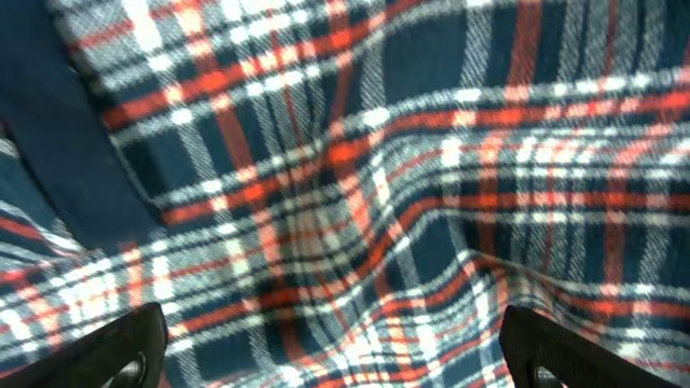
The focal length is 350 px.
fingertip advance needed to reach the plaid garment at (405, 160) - 0.043 m
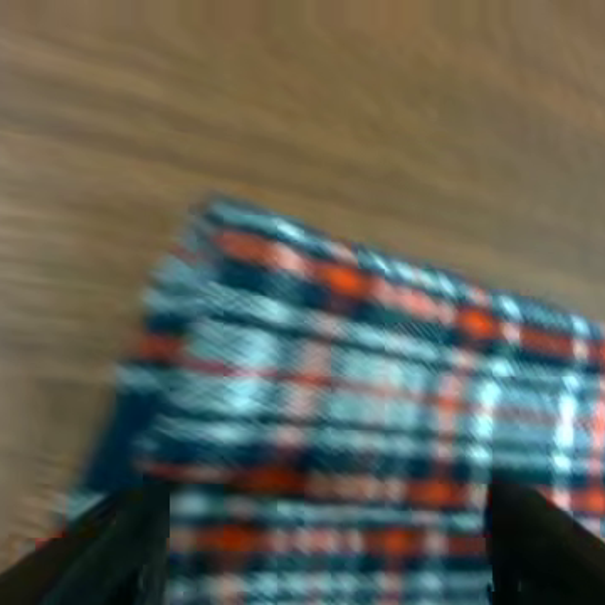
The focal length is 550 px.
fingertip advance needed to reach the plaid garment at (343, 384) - 0.036 m
